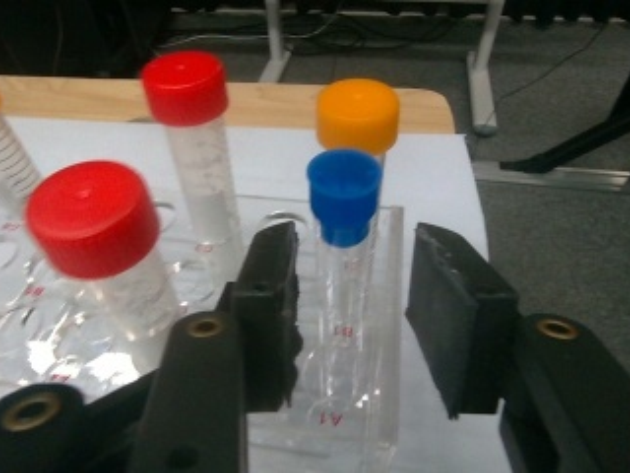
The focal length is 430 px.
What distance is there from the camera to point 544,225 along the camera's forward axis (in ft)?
3.51

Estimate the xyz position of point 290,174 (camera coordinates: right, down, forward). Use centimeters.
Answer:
(-1.6, -4.0, 27.3)

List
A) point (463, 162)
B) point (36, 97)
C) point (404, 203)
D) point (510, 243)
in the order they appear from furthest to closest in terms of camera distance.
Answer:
point (510, 243)
point (36, 97)
point (463, 162)
point (404, 203)

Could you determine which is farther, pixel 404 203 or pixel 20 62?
pixel 20 62

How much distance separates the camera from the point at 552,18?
70.33 inches

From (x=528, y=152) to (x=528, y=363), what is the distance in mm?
1369

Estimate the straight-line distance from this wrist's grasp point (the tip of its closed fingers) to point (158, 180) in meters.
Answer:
0.20

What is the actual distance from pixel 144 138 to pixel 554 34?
6.562 ft

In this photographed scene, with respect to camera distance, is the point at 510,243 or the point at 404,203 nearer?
the point at 404,203

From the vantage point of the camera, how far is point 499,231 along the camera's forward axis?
3.484 feet

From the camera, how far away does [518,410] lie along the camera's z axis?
71 millimetres

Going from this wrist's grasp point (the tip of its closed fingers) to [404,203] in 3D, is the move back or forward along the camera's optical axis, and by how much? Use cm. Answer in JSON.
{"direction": "forward", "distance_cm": 13.9}

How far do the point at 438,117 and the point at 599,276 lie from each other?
2.765ft

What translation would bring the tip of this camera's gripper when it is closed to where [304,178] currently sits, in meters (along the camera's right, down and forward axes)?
(-0.015, -0.045, 0.158)

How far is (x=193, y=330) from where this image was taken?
0.07 metres

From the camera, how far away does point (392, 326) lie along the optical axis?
105mm

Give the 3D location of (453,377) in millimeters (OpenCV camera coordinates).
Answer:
(26, 26, 79)

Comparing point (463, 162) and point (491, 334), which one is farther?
point (463, 162)

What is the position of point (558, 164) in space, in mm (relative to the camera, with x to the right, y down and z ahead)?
(645, -191, 1132)

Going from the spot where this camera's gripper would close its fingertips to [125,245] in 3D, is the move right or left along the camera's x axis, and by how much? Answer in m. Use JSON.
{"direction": "left", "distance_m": 0.041}

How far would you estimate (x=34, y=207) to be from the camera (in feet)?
0.24

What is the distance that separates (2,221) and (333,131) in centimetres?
12.9

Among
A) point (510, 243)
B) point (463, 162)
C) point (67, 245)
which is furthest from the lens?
point (510, 243)

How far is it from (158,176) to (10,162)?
0.458 feet

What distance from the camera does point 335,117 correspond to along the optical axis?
102mm

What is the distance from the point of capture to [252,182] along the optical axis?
26.9 cm

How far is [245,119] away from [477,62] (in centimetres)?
139.1
